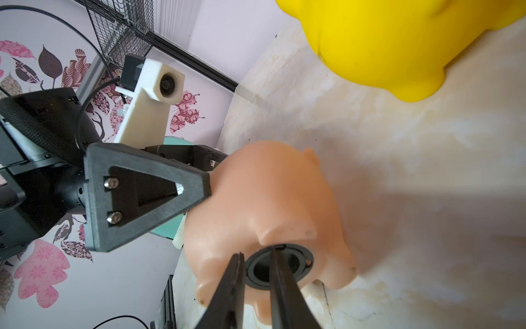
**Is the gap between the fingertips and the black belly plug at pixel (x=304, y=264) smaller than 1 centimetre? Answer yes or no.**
No.

